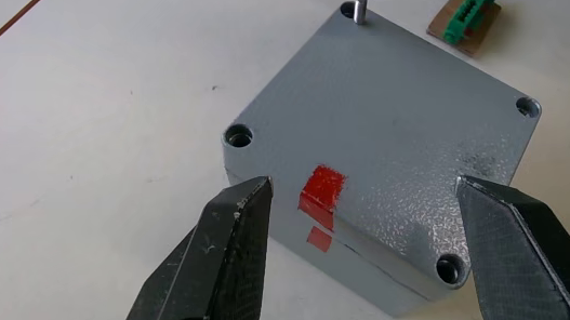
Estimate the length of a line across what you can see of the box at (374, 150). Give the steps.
Real span ≈ 8.7 cm
Opposite edges: (313, 265), (432, 45)
Span in the image = √((432 − 313)² + (265 − 45)²) = 250 px
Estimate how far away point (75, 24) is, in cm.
20.2
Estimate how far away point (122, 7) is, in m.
0.210
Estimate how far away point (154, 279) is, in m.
0.064
